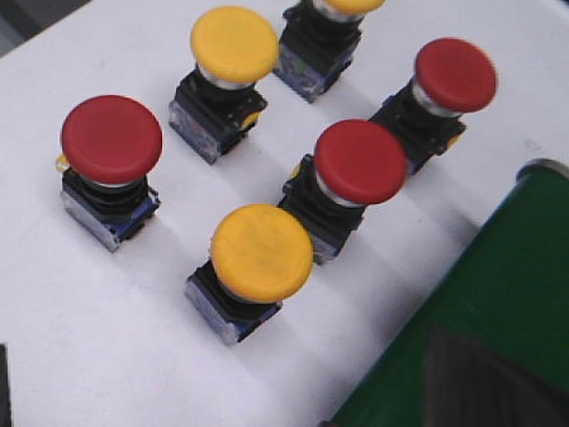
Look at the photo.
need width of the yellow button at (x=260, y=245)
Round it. 4 cm wide.
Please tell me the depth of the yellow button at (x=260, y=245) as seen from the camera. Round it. It's about 23 cm away.
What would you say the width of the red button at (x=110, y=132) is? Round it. Looks like 4 cm.
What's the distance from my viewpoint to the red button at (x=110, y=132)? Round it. 24 cm or so.
